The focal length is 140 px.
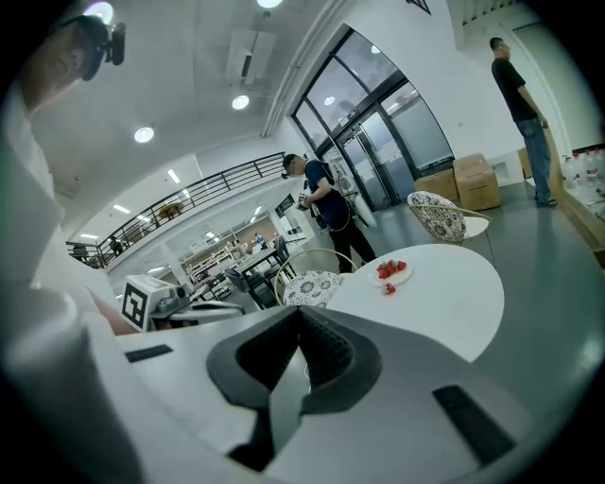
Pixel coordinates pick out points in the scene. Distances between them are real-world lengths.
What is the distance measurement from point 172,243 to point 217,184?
2392 millimetres

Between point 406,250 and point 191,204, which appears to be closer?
point 406,250

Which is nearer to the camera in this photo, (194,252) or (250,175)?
(194,252)

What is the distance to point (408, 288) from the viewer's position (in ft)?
1.078

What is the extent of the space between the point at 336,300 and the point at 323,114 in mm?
5001

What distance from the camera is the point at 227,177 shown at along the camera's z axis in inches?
172.12

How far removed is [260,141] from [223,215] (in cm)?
324.1

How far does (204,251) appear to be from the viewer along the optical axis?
4.057 m

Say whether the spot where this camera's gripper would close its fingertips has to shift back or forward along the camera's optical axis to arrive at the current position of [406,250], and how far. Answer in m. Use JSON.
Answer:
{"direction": "forward", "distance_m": 0.384}

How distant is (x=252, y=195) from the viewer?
15.321 feet

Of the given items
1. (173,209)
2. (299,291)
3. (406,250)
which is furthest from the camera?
(173,209)

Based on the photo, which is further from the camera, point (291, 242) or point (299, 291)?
point (291, 242)

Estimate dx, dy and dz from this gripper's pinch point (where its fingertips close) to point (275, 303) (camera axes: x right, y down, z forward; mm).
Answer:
(-423, 965, 2063)

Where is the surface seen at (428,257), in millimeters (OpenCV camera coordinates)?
(410, 56, 376)

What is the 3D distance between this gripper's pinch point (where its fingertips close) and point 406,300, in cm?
34.9

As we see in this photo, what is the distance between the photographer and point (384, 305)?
1.086ft

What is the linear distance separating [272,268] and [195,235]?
322.3cm

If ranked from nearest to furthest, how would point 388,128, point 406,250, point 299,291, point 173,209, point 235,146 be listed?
point 406,250
point 299,291
point 388,128
point 173,209
point 235,146

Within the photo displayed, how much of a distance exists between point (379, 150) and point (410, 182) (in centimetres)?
111.0

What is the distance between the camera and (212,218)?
4136mm

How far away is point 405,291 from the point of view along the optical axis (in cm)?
32.9

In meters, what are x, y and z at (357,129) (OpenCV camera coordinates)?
(1.450, -2.923, 3.065)

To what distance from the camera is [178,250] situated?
11.967 feet

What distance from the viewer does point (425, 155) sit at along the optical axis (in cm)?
218.2

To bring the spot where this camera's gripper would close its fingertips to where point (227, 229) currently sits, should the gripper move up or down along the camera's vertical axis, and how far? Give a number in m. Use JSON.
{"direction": "up", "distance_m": 0.422}

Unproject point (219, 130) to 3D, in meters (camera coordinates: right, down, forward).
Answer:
(-2.752, -3.656, 3.698)

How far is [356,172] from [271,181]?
9.676 ft
